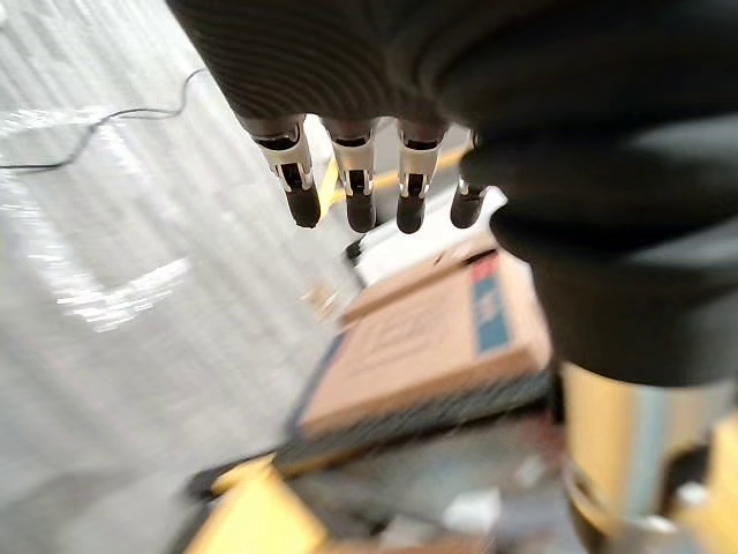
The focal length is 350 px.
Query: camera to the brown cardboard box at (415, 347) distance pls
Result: 73.3 centimetres
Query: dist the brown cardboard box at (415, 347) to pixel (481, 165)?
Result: 67.9 centimetres
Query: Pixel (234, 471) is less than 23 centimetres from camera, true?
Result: nope
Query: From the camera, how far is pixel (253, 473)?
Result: 48.4 centimetres
